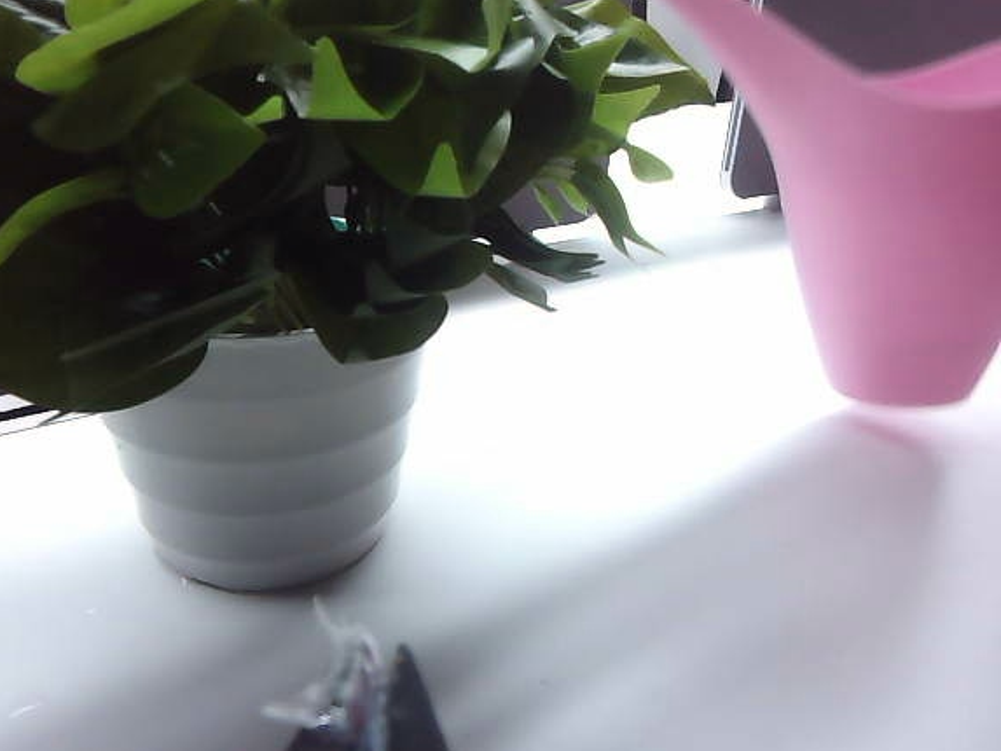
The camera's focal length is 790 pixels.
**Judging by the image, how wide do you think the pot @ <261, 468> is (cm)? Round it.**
Around 12 centimeters.

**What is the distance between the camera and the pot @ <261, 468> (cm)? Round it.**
Around 31 centimeters.

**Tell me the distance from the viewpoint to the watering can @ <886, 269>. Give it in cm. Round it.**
Around 43 centimeters.

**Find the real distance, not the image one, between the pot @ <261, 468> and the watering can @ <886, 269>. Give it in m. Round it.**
Around 0.34 meters.

